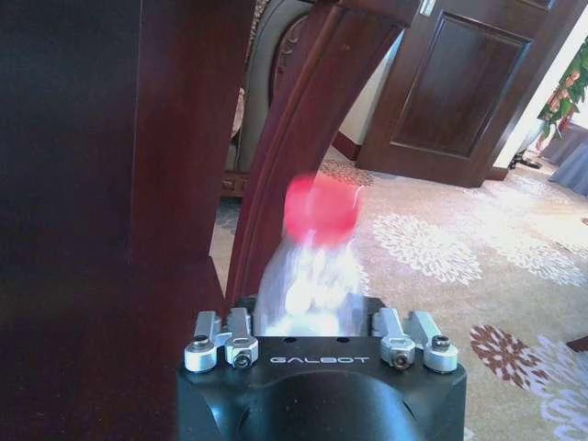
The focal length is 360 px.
The curved table leg near [299, 138] lies at roughly 35 centimetres from the camera.
Straight-line distance, pixel [564, 134] to pixel [560, 54]: 176 centimetres.
Seen from the camera, pixel [522, 54] lies at a depth of 176 centimetres.
The depth of pixel [302, 83] is 30 centimetres.
Looking at pixel [436, 174] and pixel [528, 333], the one further back is pixel [436, 174].
